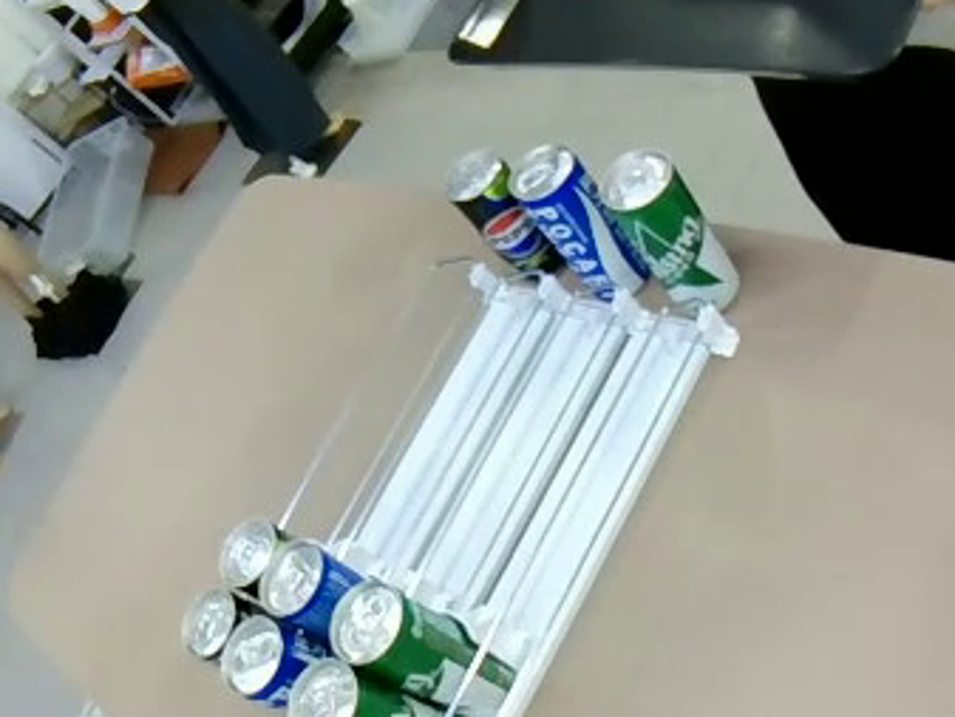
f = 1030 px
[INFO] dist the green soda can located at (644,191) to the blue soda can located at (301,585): 33 centimetres.
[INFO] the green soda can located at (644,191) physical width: 5 centimetres.
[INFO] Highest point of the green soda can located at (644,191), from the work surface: 13 centimetres.
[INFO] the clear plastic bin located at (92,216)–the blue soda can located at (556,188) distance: 268 centimetres.
